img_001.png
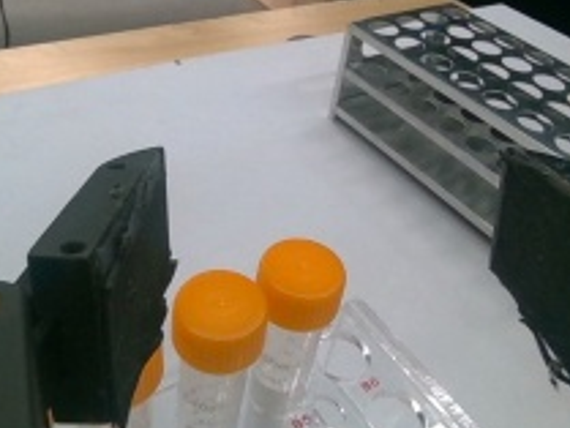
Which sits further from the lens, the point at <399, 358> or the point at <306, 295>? The point at <399, 358>
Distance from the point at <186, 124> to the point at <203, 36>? About 177 millimeters
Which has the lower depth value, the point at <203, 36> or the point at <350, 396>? The point at <350, 396>
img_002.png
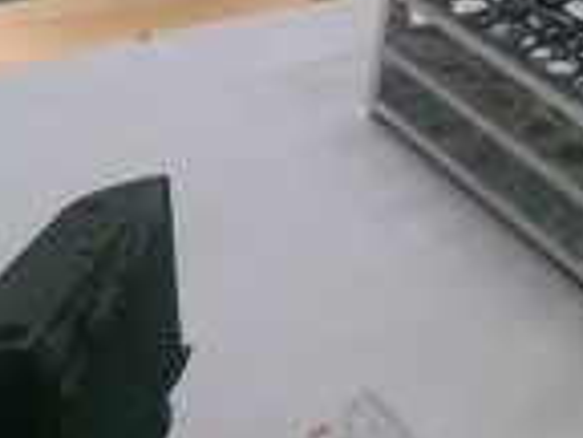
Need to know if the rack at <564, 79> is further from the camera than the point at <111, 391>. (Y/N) Y
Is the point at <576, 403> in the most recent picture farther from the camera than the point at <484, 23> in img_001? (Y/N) N
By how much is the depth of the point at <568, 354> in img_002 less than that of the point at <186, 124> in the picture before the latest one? 73 millimeters
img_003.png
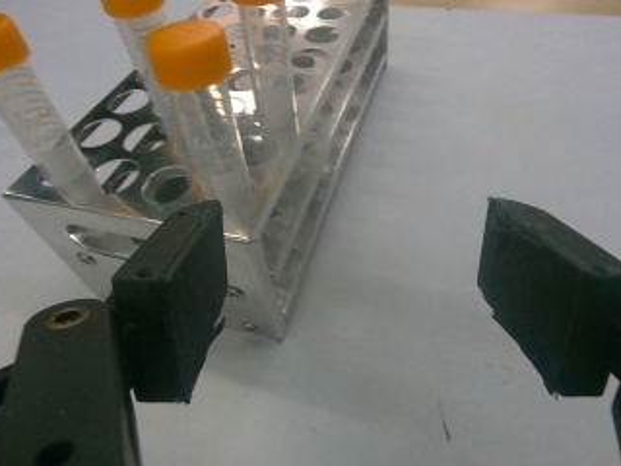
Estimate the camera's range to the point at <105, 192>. About 154 millimeters
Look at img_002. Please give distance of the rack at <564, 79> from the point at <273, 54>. About 183 millimeters
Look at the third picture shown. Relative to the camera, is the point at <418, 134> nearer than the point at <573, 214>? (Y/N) N
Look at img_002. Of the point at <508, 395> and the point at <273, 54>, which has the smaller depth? The point at <508, 395>
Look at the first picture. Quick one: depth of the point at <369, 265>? About 317 millimeters
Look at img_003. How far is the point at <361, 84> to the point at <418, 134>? About 52 millimeters
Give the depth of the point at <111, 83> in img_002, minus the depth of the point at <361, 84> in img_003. 149 millimeters
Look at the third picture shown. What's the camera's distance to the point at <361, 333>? About 189 millimeters
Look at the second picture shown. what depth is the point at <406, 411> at About 295 millimeters
